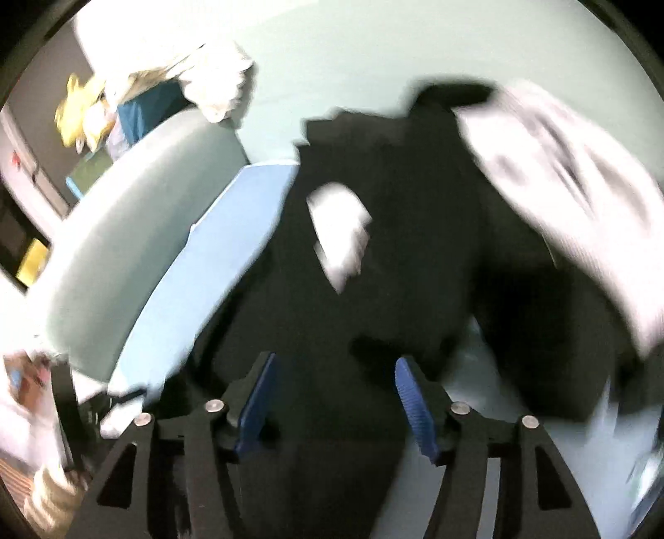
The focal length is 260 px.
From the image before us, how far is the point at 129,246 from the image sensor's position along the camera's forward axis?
0.347 metres

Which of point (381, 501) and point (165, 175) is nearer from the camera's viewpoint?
point (381, 501)

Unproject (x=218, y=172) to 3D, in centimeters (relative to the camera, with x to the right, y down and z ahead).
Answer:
(-25.2, -25.3, 47.9)

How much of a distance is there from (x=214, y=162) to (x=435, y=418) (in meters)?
0.576

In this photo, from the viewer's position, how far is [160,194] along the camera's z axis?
37.7 cm

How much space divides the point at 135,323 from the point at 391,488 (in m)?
0.497

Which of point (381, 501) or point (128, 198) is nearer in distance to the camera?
point (381, 501)

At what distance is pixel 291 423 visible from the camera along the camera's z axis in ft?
0.766

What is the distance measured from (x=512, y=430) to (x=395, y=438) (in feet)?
0.525

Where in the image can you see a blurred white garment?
(581, 199)

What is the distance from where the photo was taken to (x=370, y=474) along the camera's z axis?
18.6cm

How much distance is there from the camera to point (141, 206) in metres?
0.348

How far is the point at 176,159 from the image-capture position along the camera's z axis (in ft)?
1.251

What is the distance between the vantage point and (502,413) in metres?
0.179

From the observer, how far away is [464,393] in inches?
7.91

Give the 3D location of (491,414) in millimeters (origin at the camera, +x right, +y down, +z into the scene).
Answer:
(146, 117, 182)

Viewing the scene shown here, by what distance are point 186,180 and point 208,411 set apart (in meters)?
0.497
